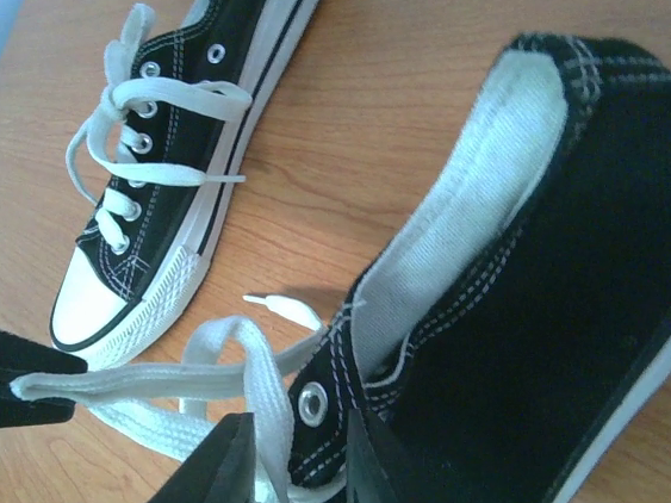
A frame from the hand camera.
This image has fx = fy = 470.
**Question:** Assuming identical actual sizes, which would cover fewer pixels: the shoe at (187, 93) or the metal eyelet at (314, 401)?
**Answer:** the shoe

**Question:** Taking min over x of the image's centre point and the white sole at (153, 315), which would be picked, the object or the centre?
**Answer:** the object

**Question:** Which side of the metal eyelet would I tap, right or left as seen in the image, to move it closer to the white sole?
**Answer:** right

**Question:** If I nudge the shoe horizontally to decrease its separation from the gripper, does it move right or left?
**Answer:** right

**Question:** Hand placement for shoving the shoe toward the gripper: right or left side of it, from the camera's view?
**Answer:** left

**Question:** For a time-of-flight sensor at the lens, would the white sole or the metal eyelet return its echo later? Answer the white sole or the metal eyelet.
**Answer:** the white sole

